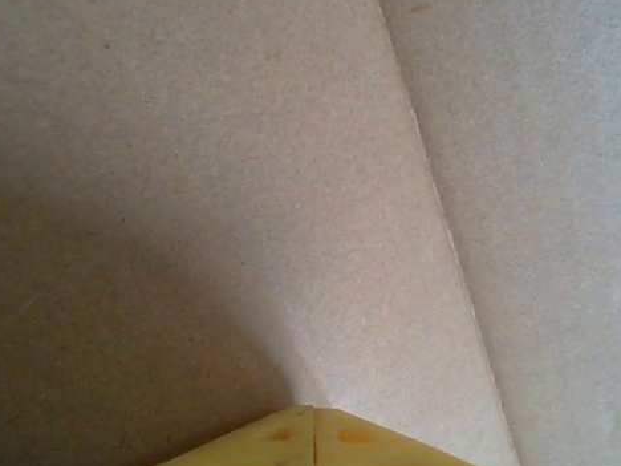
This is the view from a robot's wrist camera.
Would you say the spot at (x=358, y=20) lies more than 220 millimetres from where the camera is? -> no
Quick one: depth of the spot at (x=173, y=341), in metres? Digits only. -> 0.077
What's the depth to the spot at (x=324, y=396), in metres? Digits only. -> 0.105
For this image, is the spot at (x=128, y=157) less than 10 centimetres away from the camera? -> yes
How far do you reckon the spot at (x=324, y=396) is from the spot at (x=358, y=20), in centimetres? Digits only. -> 7.3
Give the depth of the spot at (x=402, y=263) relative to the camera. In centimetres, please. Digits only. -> 12.0
